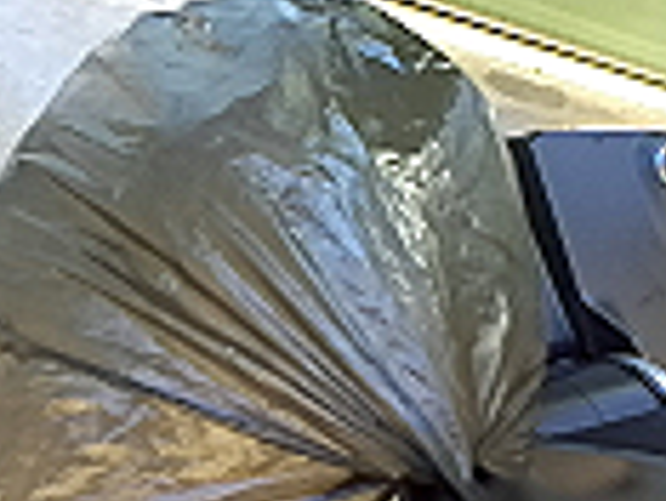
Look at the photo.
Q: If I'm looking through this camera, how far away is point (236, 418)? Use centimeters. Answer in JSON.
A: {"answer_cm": 13.1}
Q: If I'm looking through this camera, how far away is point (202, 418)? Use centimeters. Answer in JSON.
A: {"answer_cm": 13.2}
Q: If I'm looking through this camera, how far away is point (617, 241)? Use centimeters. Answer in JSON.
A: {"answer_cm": 53.8}
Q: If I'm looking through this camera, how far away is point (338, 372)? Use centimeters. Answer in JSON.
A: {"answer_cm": 13.1}
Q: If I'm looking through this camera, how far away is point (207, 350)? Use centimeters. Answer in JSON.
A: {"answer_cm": 13.6}
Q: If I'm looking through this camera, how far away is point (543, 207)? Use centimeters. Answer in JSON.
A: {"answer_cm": 54.3}
